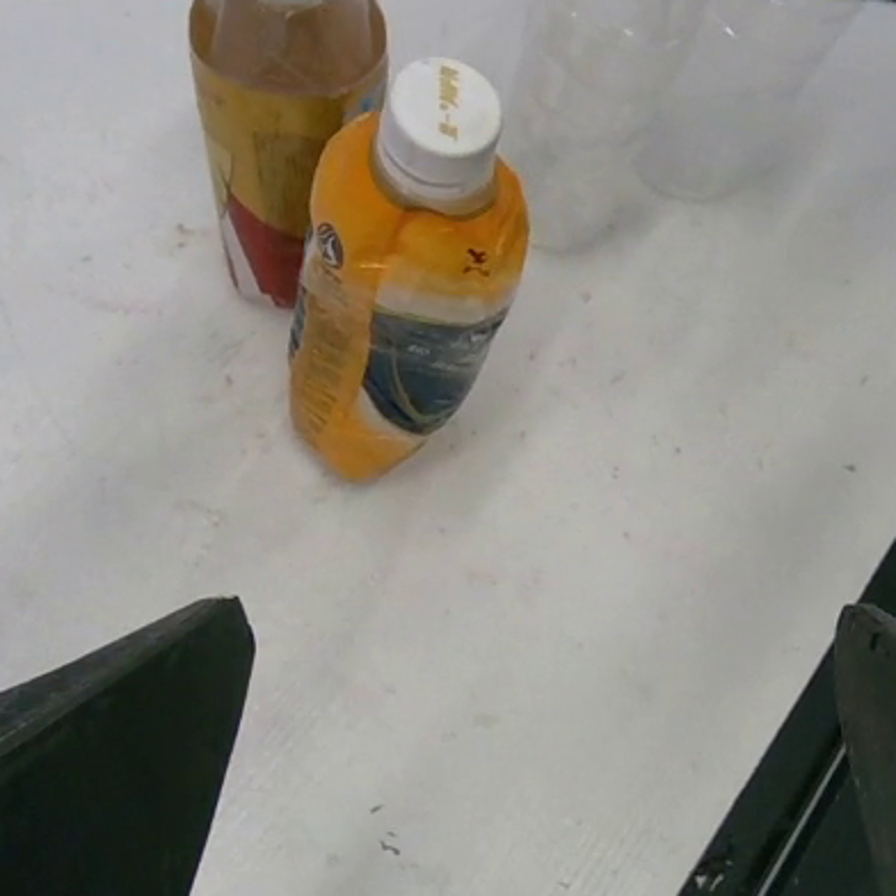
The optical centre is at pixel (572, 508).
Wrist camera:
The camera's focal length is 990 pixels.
**Determine the 3D coordinates of the orange bottle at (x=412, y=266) in the camera frame, defined as x right, y down, z forward, and express them in m.**
(-0.044, -0.066, 0.270)

